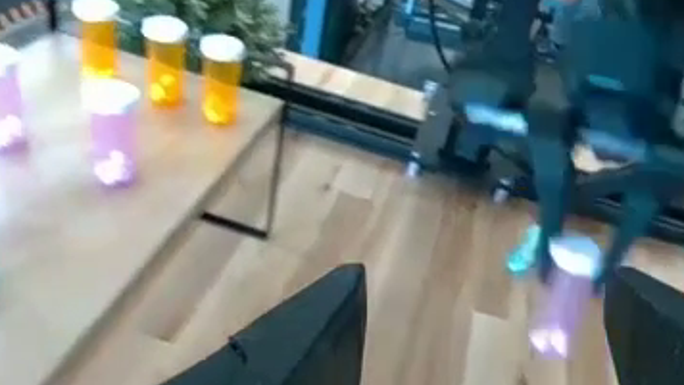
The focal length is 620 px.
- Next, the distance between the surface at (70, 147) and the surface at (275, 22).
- Approximately 27.3 cm.
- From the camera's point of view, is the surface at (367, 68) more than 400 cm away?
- No.
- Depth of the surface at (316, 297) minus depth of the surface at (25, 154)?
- Approximately -32.2 cm.
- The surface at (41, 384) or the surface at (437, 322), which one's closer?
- The surface at (41, 384).
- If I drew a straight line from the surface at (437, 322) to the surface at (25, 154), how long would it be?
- Approximately 33.7 cm.
